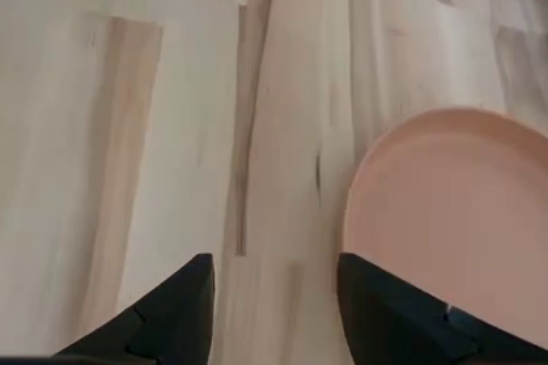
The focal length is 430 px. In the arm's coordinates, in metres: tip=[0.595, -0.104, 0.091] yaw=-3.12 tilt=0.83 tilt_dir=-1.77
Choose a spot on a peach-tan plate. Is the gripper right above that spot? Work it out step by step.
Peach-tan plate: at (493, 234)
Where the gripper would land: (218, 324)
Error right in the image ~ 0.153 m
Error up in the image ~ 0.052 m
Image right, in the arm's axes = (cos(yaw), sin(yaw)) = (cos(-3.12), sin(-3.12)) = (-1.000, -0.022)
Image up, in the arm's axes = (-sin(yaw), cos(yaw)) = (0.022, -1.000)
Move = error right * image right + error up * image up = 0.153 * (-1.000, -0.022) + 0.052 * (0.022, -1.000) = (-0.152, -0.055) m
Target = tip + move = (0.595, -0.104) + (-0.152, -0.055) = (0.443, -0.159) m
Distance to move = sqrt((-0.152)**2 + (-0.055)**2) = 0.162 m
Lined up (within 0.02 m)? 0.162 >= 0.02, so no
